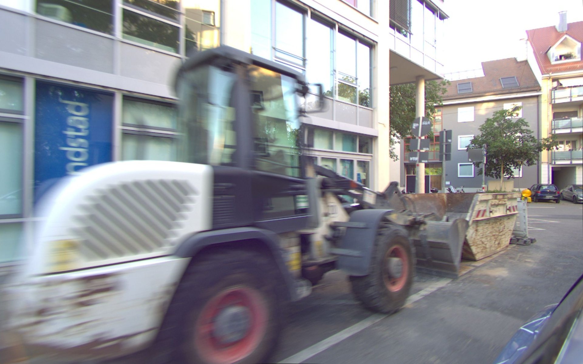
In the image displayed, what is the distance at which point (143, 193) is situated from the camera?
1.99m

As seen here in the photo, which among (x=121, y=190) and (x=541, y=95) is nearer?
(x=121, y=190)

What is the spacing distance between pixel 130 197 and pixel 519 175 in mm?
37273

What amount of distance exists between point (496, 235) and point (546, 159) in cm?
3104

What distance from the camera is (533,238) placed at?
7.40 metres

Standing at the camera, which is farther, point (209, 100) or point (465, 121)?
point (465, 121)

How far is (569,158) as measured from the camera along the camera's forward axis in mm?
28114

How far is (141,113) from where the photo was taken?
2598mm

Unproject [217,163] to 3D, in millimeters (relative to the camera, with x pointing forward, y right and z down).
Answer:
(2343, -545, -108)

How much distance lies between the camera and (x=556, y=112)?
99.4 feet

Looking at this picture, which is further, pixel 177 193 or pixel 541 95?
pixel 541 95

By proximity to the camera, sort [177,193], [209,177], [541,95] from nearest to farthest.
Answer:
[177,193] < [209,177] < [541,95]

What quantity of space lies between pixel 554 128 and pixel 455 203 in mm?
29626

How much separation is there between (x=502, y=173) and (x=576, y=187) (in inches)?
204

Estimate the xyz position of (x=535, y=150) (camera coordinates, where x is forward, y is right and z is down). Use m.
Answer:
(25.67, 21.11, -2.27)

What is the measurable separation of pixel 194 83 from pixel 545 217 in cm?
1585

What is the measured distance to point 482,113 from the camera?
104ft

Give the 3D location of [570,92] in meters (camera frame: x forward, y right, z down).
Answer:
(28.13, 26.42, -7.72)

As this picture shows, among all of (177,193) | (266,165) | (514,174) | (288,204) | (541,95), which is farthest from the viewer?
(541,95)

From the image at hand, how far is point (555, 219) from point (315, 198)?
43.0ft

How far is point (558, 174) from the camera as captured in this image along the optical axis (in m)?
33.4

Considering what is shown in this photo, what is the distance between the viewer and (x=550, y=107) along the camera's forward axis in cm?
2917

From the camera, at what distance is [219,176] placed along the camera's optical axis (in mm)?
2291
